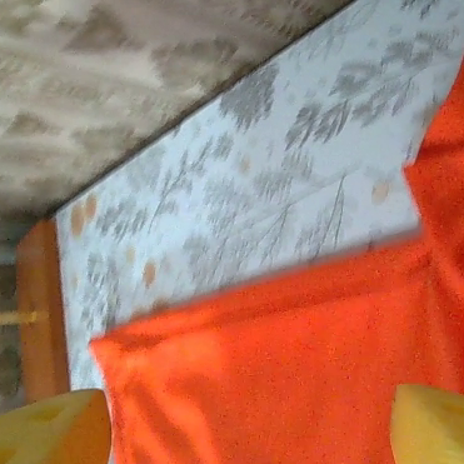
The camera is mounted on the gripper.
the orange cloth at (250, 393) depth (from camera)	305mm.
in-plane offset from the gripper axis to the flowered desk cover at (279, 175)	21mm right, 26mm down.
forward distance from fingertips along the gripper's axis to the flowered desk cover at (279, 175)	210mm.
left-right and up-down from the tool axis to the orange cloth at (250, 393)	4mm right, 153mm down.
